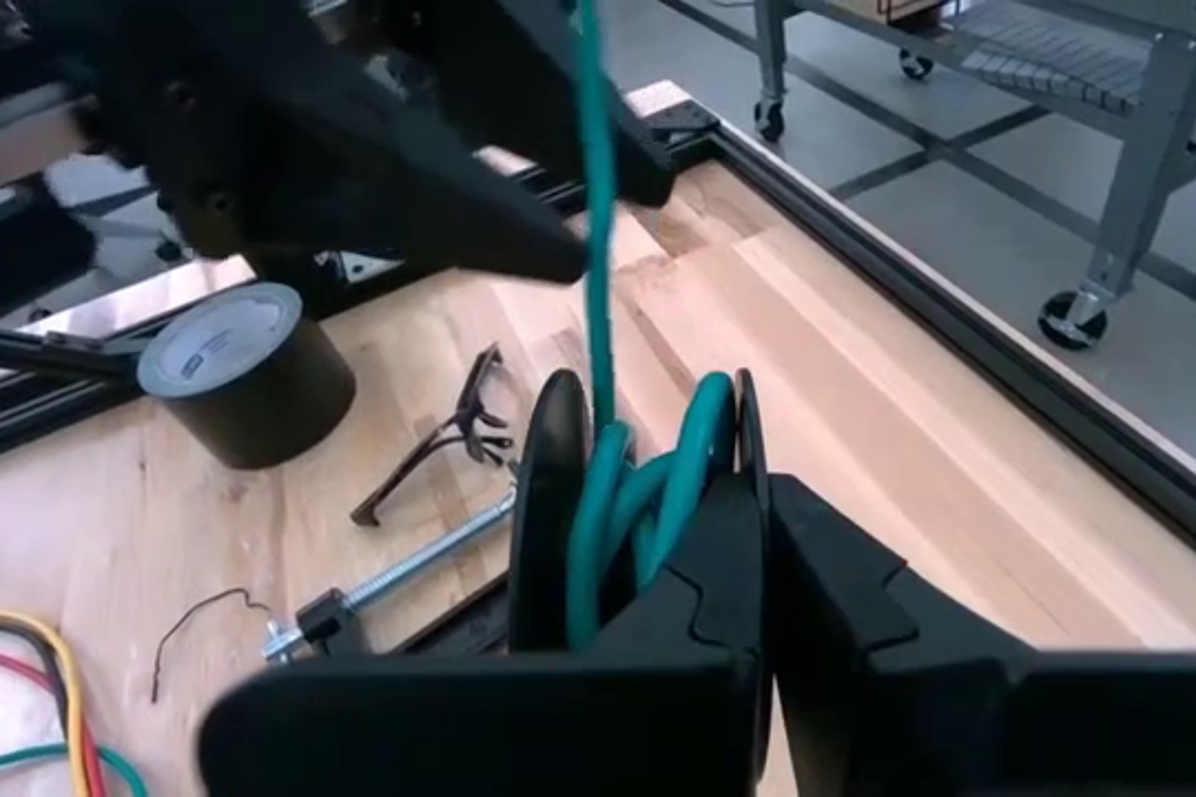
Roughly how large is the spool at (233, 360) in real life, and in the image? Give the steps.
Real size ≈ 12.4 cm
Endpoints: (195, 307), (299, 453)
Size in pixels = √((299 − 195)² + (453 − 307)²) = 179 px
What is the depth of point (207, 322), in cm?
47.1
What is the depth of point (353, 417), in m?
0.49
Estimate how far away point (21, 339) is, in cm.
50.2
